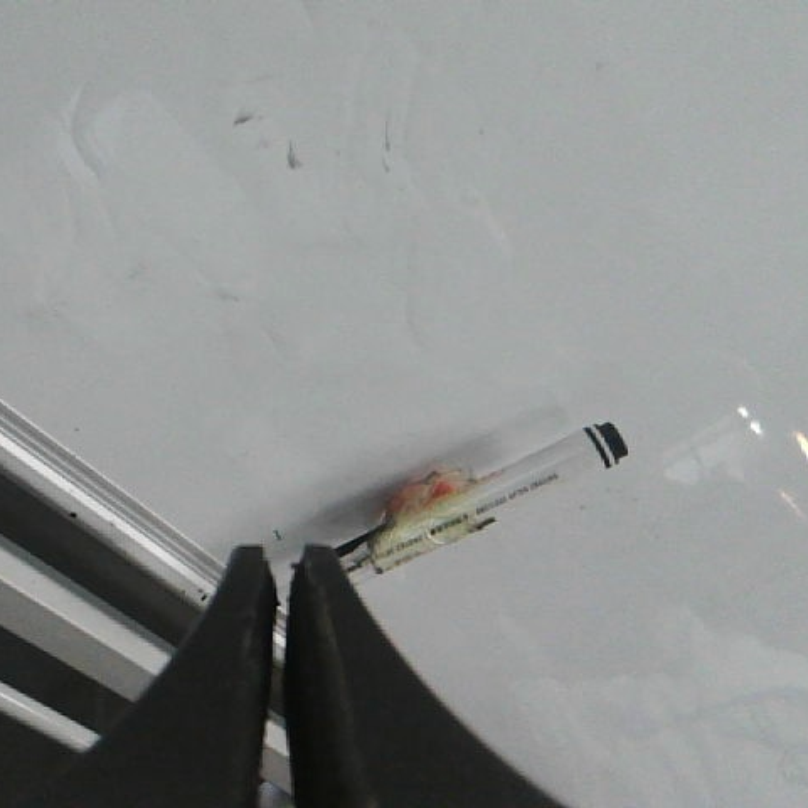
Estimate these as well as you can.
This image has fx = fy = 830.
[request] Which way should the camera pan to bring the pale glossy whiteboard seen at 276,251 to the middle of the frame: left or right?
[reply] Left.
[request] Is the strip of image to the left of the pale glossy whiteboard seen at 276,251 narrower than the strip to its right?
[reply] Yes.
